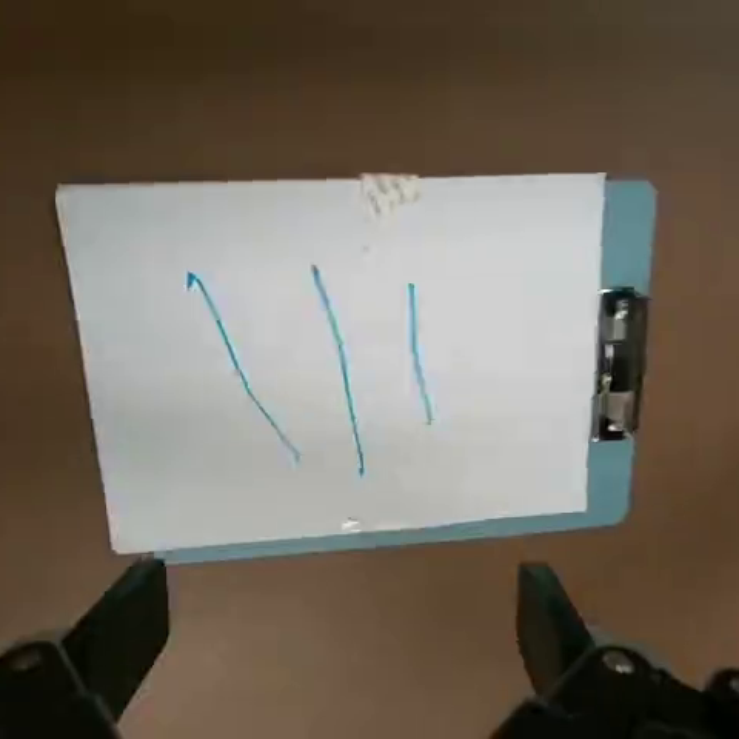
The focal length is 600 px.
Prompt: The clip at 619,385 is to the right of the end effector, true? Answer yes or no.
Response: yes

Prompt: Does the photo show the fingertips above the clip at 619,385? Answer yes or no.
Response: no

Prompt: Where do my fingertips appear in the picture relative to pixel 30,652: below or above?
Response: above

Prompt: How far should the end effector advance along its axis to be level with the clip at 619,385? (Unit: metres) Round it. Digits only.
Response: 0.23

